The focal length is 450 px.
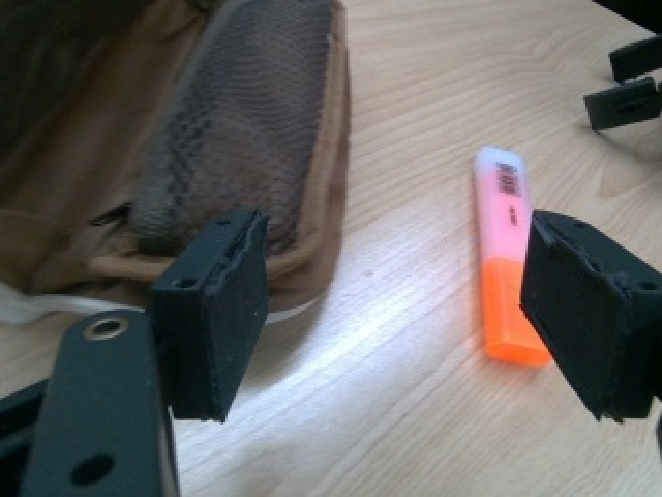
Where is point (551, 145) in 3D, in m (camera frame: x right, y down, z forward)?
(0.136, -0.063, 0.266)

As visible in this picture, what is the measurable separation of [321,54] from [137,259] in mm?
134

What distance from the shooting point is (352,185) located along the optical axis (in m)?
0.221

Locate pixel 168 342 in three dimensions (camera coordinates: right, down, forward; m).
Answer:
(-0.027, 0.016, 0.078)

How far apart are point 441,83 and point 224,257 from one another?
25.4 cm

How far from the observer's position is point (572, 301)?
84 mm

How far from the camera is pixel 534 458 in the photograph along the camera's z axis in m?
0.146

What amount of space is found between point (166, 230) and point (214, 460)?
70mm

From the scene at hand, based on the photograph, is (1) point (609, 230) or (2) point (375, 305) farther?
(1) point (609, 230)

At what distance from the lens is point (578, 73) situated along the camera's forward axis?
1.103ft

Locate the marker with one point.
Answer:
(503, 266)

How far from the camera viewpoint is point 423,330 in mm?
173

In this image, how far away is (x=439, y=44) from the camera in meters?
0.331

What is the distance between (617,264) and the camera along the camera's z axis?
7.7 cm

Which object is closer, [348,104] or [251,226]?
[251,226]

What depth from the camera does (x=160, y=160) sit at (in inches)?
5.51

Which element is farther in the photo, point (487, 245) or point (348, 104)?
point (348, 104)

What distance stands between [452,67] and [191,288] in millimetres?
293
